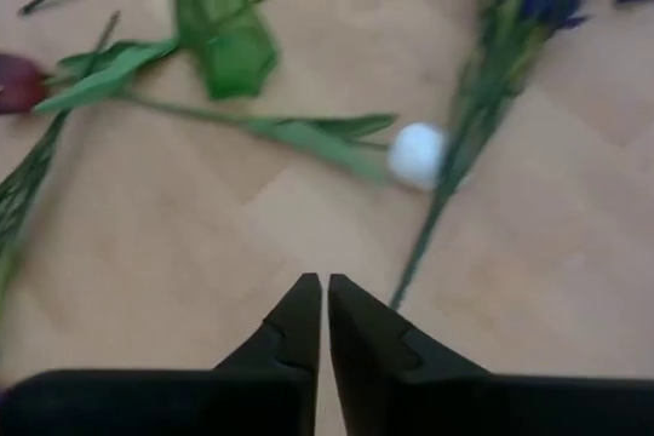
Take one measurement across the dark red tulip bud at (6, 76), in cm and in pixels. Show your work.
Actual size: about 4.6 cm
Edge pixels: (5, 53), (9, 114)
Size in the image = sqrt((9 - 5)^2 + (114 - 53)^2) = 61 px
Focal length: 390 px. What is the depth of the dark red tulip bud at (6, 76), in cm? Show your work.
Depth = focal length * actual size / size in the image = 390 * 4.6 / 61 = 29.4 cm
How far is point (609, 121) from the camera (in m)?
0.231
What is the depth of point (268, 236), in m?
0.245
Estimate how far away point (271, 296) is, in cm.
23.6
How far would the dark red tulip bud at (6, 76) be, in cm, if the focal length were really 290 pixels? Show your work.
Depth = focal length * actual size / size in the image = 290 * 4.6 / 61 = 21.9 cm
